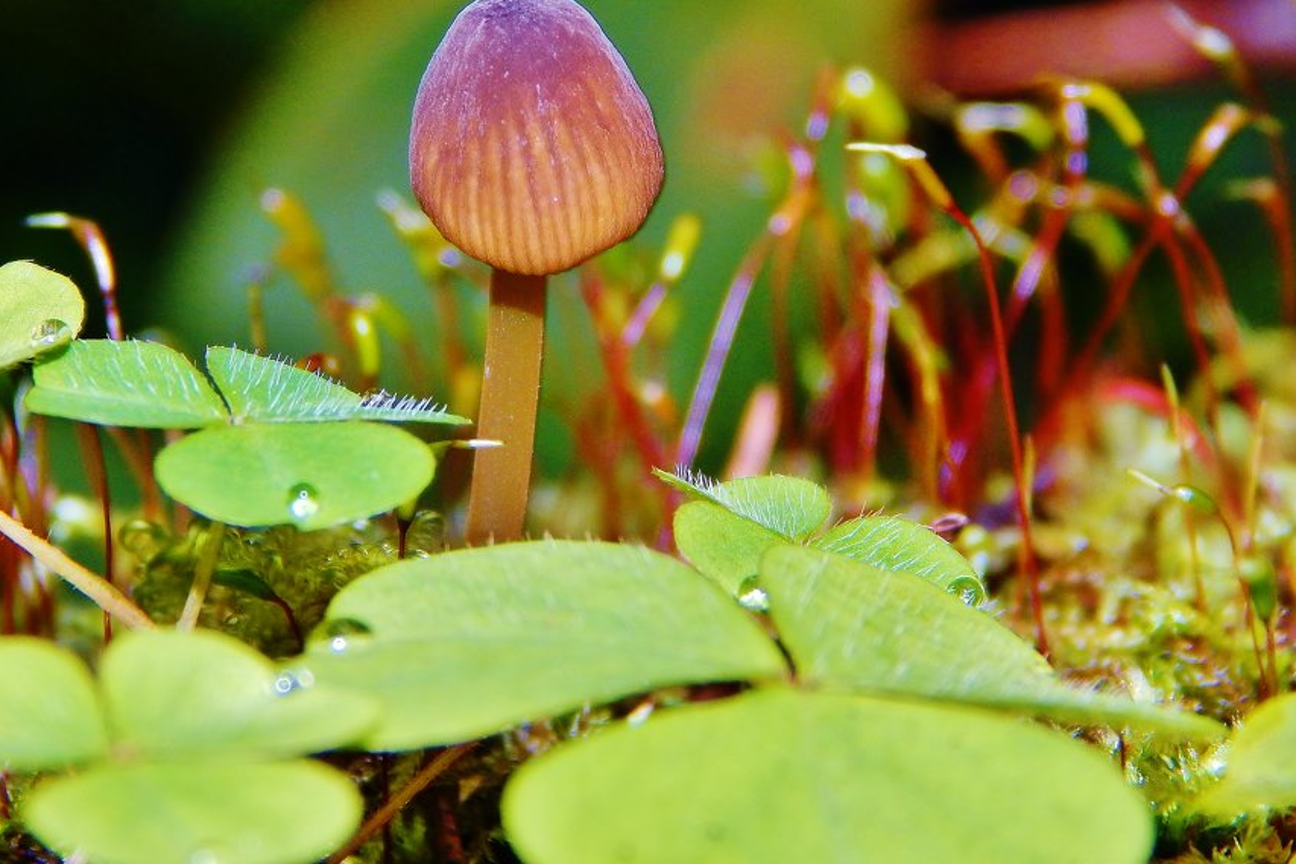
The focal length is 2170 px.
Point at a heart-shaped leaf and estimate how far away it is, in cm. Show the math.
Location: (527, 633)
Opposite edges: (300, 658), (752, 620)
Apparent span = sqrt((752 - 300)^2 + (658 - 620)^2) = 454 px
Physical span: about 1.2 cm
Distance = focal length * physical span / apparent span = 2170 * 1.2 / 454 = 5.7 cm
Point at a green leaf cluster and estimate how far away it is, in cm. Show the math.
Location: (249, 432)
Opposite edges: (35, 372), (430, 477)
Apparent span = sqrt((430 - 35)^2 + (477 - 372)^2) = 409 px
Physical span: about 1.2 cm
Distance = focal length * physical span / apparent span = 2170 * 1.2 / 409 = 6.4 cm
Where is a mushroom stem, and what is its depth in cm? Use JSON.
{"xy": [506, 406], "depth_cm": 7.1}
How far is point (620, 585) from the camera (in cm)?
5.8
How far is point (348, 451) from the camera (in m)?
0.062
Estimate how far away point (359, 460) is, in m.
0.062
